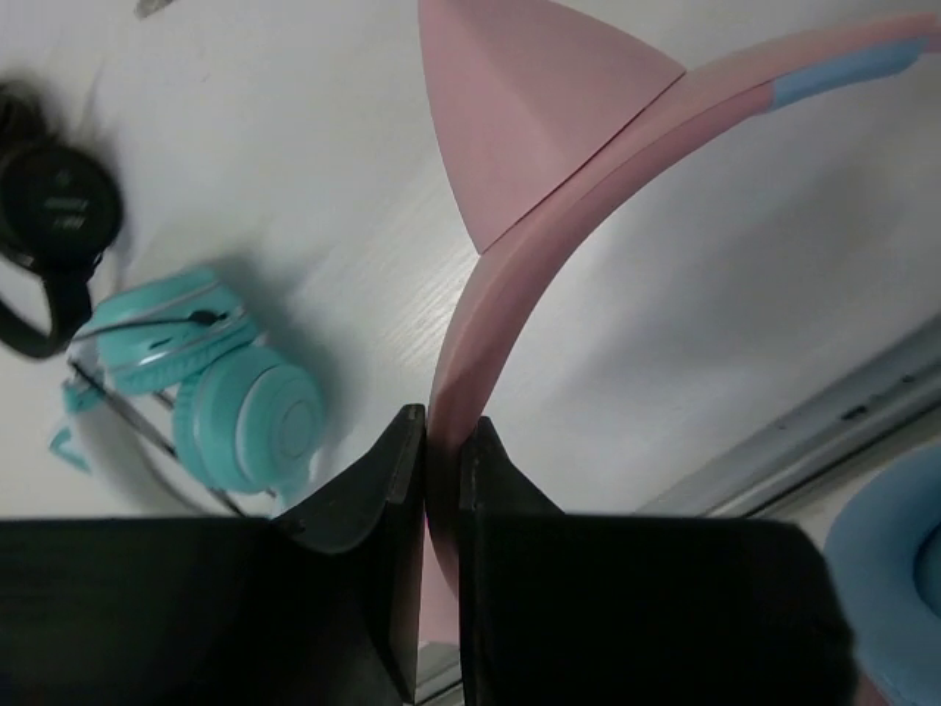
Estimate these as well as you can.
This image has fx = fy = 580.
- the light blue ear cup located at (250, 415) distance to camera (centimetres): 29.5
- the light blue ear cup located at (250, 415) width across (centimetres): 7.8
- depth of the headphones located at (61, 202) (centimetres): 32.3
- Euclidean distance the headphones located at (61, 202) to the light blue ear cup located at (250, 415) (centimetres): 17.0
